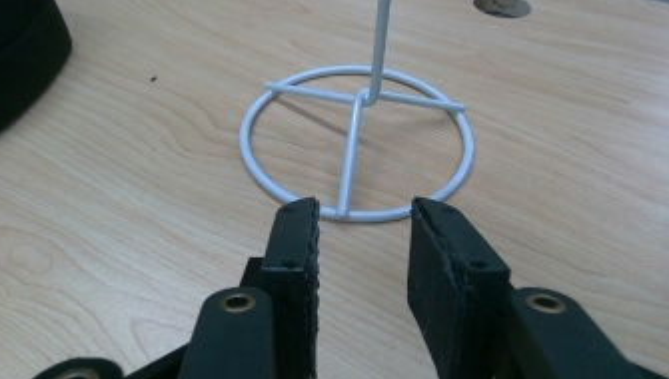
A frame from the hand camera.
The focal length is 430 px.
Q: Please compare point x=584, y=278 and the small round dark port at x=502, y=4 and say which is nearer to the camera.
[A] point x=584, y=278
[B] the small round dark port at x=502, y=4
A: [A] point x=584, y=278
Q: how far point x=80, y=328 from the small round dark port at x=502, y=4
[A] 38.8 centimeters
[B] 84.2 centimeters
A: [A] 38.8 centimeters
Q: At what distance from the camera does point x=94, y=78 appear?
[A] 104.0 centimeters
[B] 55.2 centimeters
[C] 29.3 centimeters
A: [C] 29.3 centimeters
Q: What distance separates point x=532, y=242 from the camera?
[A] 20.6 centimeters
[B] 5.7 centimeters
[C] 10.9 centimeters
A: [A] 20.6 centimeters
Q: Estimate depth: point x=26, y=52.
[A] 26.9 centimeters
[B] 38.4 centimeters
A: [A] 26.9 centimeters
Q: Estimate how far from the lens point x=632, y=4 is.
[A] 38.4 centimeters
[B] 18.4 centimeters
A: [A] 38.4 centimeters
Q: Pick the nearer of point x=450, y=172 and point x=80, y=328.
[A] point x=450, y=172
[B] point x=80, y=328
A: [B] point x=80, y=328
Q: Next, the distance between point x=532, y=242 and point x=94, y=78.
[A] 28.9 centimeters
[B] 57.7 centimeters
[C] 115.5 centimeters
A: [A] 28.9 centimeters
